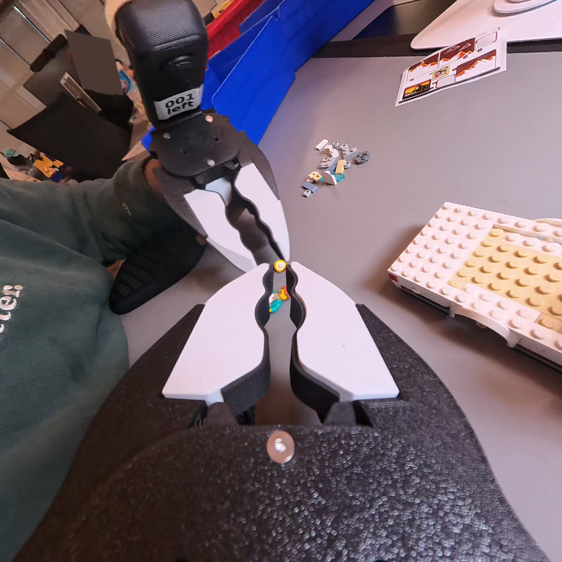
range to point (351, 238) - 8.6 inches
camera depth of point (169, 293) - 12.7 inches
closer to viewer point (474, 10) vs point (338, 403) - point (338, 403)
lens-to-point (170, 198) distance - 7.6 inches
depth at point (155, 20) - 4.8 inches
point (431, 208) depth - 7.6 inches
point (431, 208) to point (170, 198) straight line - 8.4 inches
